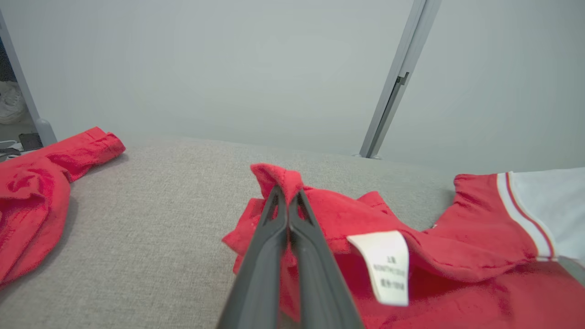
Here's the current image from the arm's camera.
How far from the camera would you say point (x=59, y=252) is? Point (x=59, y=252) has a depth from the camera of 17.4 centimetres.
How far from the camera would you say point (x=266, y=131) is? Point (x=266, y=131) has a depth from the camera of 67.0 centimetres.
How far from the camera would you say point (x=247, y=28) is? Point (x=247, y=28) has a depth from the camera of 52.8 centimetres.
